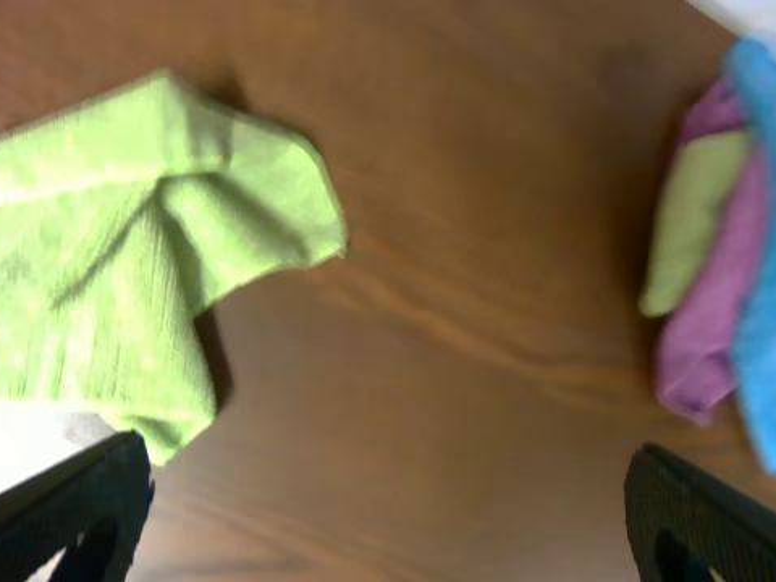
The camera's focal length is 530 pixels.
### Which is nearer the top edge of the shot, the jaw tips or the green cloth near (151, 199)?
The green cloth near (151, 199).

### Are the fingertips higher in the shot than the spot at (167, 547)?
Yes.

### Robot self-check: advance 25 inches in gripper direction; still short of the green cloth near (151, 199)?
No.

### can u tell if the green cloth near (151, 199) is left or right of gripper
Left.

